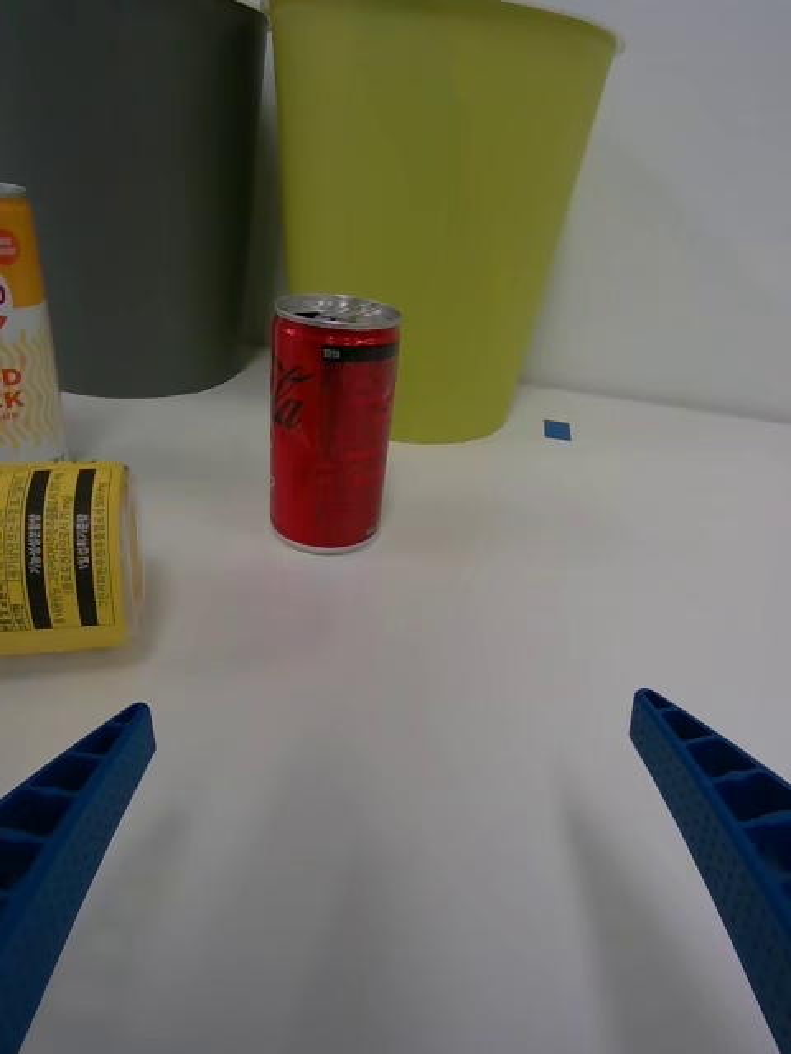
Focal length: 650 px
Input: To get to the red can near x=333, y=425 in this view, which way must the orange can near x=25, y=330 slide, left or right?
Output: right
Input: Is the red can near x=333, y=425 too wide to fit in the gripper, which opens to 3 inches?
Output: No
